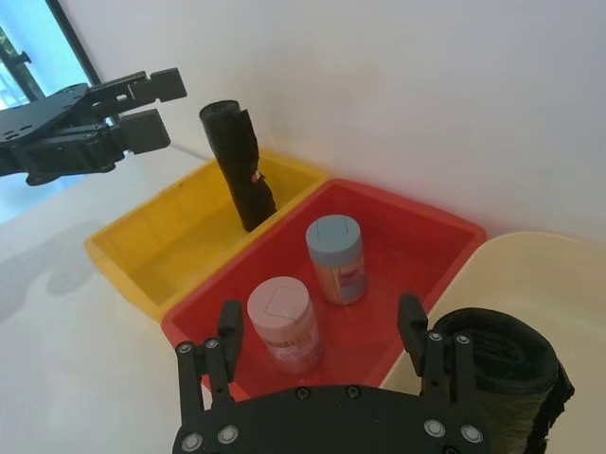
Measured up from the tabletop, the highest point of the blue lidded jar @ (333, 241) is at eighty-five millimetres.
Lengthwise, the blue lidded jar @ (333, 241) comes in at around eighty-nine millimetres.
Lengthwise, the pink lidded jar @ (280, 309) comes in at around eighty-seven millimetres.
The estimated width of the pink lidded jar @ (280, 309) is forty-four millimetres.
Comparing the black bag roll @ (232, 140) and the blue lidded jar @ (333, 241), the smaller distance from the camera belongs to the blue lidded jar.
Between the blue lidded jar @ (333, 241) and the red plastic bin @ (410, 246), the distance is one hundred six millimetres.
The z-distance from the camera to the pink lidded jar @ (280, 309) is two hundred eighty-five millimetres.
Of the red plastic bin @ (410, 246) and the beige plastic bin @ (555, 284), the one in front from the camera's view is the beige plastic bin.
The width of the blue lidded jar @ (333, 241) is forty-four millimetres.
